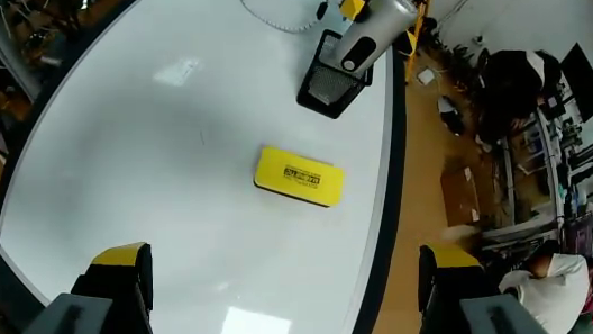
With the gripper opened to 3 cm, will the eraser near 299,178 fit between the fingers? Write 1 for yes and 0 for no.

0

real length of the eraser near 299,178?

11.0 cm

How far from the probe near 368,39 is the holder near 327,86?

9.4 cm

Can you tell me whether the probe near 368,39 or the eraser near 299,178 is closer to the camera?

the probe

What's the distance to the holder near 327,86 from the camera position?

30.7 cm

